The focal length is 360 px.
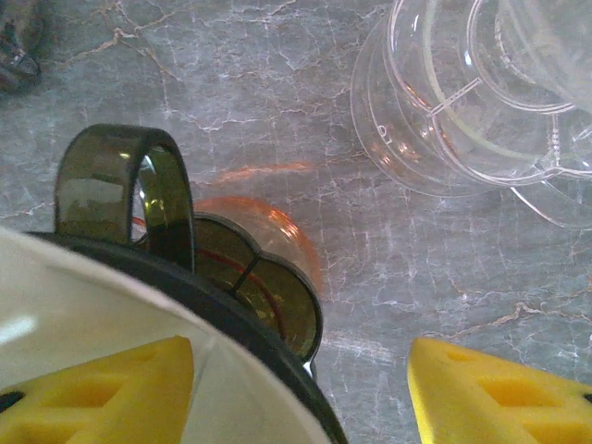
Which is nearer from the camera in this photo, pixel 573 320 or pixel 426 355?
pixel 426 355

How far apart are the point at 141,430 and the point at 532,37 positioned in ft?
0.452

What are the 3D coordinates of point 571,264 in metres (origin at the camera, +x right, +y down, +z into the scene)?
(0.162, 0.027, 0.213)

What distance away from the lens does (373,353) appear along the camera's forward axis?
0.225m

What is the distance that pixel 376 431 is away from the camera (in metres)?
0.231

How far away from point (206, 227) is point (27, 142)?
0.171 metres

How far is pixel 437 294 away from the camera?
0.219 metres

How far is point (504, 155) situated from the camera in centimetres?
11.2

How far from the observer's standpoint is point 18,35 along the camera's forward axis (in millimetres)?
188

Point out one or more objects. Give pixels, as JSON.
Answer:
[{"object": "filter", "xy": [82, 306]}]

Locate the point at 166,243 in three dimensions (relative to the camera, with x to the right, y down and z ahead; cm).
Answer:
(-3.5, 0.7, 9.6)

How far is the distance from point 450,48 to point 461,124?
0.023 metres

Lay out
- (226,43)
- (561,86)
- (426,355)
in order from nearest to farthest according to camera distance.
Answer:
(426,355), (561,86), (226,43)

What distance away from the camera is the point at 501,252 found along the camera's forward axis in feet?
0.703

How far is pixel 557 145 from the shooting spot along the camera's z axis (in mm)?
110

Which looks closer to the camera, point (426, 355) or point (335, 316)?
point (426, 355)

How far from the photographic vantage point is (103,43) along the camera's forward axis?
21.1cm

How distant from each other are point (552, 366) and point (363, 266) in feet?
0.437
